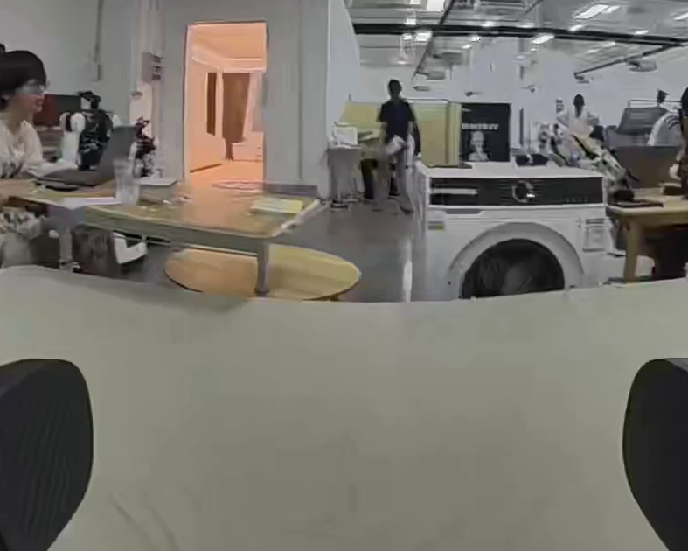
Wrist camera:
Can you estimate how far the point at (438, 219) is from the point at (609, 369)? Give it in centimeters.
77.7 centimeters.
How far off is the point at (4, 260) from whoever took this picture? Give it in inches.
58.4 inches.
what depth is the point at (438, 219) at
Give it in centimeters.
147.7 centimeters.
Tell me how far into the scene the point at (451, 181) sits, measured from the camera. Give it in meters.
1.453 meters.
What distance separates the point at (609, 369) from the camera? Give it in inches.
31.7 inches.
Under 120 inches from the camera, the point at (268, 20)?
No.
